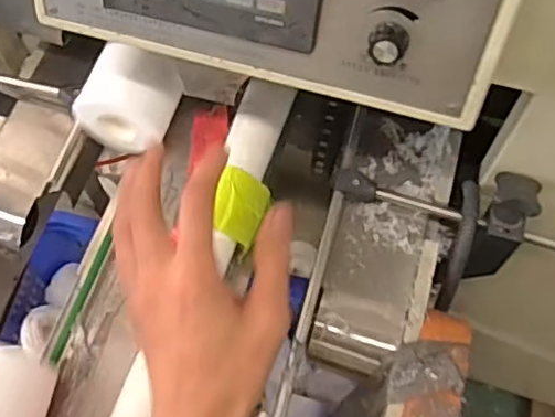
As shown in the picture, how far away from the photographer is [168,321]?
0.349 metres

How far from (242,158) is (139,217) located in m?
0.317

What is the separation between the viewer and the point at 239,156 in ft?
2.250

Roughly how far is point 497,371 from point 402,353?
0.803 meters

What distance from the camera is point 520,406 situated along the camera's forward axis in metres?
1.359

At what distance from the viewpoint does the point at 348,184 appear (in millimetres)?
694

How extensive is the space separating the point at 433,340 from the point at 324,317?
0.100 metres

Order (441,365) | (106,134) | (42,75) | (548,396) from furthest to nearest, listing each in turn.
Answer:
(548,396) > (42,75) > (106,134) > (441,365)

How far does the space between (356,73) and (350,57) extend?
1.3 centimetres

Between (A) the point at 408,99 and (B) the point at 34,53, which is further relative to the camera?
(B) the point at 34,53

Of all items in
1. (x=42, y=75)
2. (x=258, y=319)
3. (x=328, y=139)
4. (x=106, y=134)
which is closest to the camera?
(x=258, y=319)

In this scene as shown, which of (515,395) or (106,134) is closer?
(106,134)

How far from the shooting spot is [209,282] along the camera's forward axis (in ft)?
1.155

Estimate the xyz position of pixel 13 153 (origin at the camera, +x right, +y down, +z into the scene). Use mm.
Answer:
(-495, -102, 1224)

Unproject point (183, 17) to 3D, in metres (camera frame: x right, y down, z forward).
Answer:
(-0.069, -0.141, 0.480)

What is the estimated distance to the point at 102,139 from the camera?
710mm

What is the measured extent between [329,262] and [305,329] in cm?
7.2

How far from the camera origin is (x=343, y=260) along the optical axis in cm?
68.0

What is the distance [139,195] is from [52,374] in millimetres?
307

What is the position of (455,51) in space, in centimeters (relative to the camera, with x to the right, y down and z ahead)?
(12.0, -10.7, 45.6)

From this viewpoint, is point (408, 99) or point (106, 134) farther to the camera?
point (106, 134)

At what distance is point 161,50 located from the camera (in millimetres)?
510

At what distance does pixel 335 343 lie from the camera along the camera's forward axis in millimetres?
662
